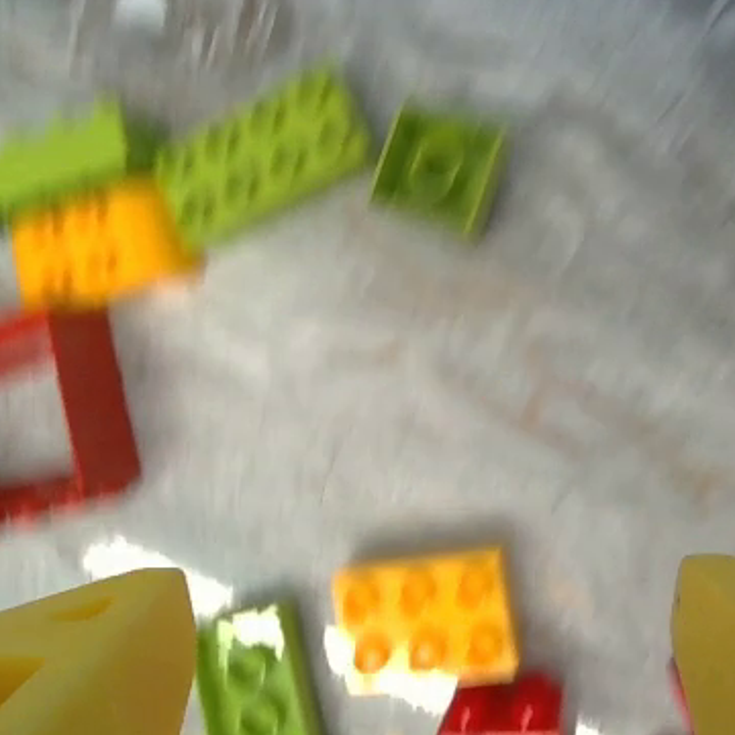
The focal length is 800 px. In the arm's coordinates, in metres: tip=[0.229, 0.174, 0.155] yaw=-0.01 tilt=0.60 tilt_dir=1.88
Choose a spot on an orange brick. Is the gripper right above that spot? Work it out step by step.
Orange brick: pixel (421, 615)
Where the gripper would land: (535, 480)
Gap right in the picture: about -0.031 m
Gap up in the picture: about -0.034 m
Picture right, in the arm's axes = (cos(yaw), sin(yaw)) = (cos(-0.01), sin(-0.01)) = (1.000, -0.010)
Picture up, in the arm's axes = (-sin(yaw), cos(yaw)) = (0.010, 1.000)
Move = gap right * picture right + gap up * picture up = -0.031 * (1.000, -0.010) + (-0.034) * (0.010, 1.000) = (-0.031, -0.034) m
Target = tip + move = (0.229, 0.174) + (-0.031, -0.034) = (0.198, 0.140) m
Length of the move = sqrt((-0.031)^2 + (-0.034)^2) = 0.046 m
Lined up (within 0.02 m)? 0.046 >= 0.02, so no
